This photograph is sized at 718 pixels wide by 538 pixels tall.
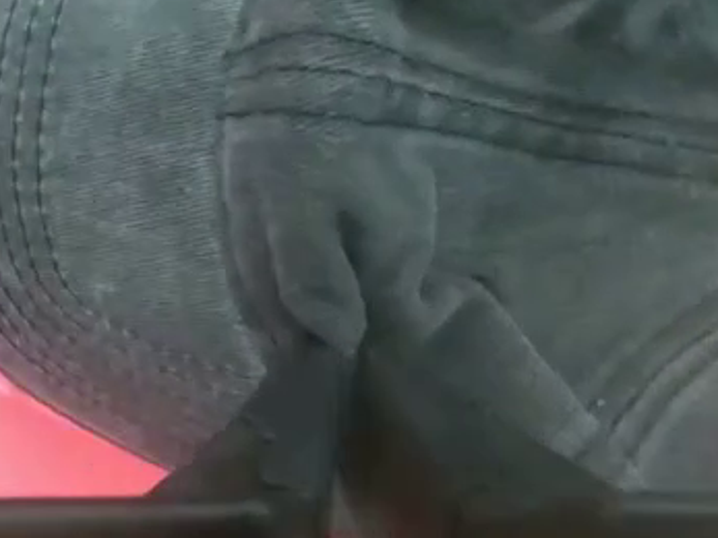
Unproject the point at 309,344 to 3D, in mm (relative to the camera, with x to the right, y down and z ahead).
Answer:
(-8, 11, 98)

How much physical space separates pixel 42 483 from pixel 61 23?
0.116 meters

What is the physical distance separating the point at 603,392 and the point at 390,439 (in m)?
0.078

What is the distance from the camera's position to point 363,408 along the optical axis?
0.294ft

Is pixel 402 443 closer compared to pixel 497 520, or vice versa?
pixel 497 520

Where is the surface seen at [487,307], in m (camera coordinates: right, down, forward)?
(0.023, 0.007, 0.127)

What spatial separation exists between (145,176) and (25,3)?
3.6 cm

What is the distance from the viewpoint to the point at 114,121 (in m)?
0.104

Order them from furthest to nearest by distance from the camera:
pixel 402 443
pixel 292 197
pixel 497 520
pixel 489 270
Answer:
pixel 489 270 > pixel 292 197 > pixel 402 443 > pixel 497 520

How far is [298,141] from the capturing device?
9.9cm

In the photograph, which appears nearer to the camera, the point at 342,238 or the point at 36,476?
the point at 342,238

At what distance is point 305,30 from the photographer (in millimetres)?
99

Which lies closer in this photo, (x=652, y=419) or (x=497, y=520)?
(x=497, y=520)

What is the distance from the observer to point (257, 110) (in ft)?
0.327

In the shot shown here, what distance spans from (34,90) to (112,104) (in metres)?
0.013

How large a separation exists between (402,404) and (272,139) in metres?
0.044

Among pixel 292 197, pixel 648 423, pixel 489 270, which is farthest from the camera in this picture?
pixel 648 423

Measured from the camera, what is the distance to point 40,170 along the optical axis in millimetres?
104

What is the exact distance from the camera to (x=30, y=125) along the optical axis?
10.3 centimetres

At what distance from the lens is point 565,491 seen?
61mm

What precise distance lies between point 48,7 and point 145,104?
2.3 centimetres

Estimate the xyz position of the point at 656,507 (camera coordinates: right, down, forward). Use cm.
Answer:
(1.6, 1.3, 3.8)

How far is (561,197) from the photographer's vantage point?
13.2 cm
